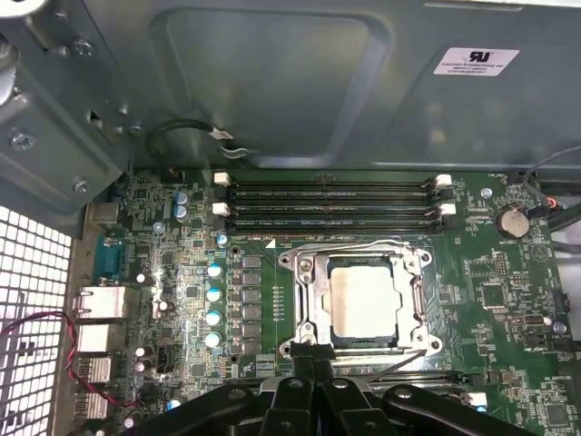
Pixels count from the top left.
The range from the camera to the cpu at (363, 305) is 22.5 centimeters.
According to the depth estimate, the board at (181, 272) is 23.0 centimeters from the camera.
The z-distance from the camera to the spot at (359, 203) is 24.7 centimeters.
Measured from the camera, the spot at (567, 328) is 23.8 centimeters away.
